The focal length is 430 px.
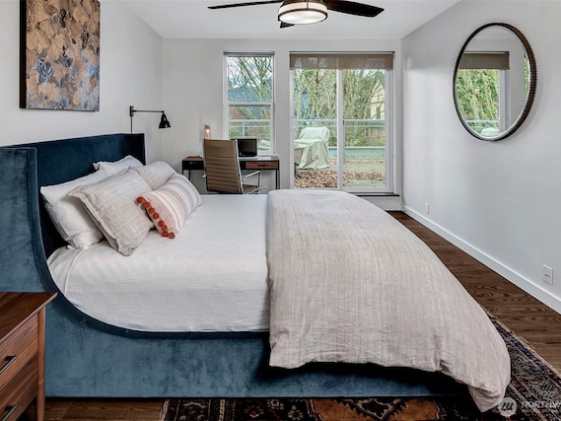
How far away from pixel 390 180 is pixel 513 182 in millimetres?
2875

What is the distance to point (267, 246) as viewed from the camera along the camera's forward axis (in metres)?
1.95

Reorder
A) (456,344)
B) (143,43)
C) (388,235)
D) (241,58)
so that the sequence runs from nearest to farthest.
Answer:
1. (456,344)
2. (388,235)
3. (143,43)
4. (241,58)

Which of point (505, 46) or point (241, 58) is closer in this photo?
point (505, 46)

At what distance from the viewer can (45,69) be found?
2341mm

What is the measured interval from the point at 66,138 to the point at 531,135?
3153mm

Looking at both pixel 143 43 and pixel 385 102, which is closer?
pixel 143 43

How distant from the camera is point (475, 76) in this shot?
12.2 feet

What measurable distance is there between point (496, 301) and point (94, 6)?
353 centimetres

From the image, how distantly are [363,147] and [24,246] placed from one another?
507 cm

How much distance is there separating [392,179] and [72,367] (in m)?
5.15

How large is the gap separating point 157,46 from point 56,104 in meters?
3.13

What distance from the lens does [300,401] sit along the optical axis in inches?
72.2

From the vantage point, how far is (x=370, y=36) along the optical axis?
5.70 m

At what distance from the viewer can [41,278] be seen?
5.56ft

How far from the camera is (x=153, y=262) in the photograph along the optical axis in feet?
5.87

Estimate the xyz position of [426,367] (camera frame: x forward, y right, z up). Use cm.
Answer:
(164, 56, -60)

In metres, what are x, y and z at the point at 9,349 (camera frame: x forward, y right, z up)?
(1.20, -0.77, -0.40)

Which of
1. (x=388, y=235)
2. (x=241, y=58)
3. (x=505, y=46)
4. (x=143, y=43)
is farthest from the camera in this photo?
(x=241, y=58)

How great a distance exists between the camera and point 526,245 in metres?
3.16

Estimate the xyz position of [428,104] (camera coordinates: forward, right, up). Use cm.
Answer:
(488, 168, 121)

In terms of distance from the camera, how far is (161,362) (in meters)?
1.76

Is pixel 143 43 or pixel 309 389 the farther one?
pixel 143 43
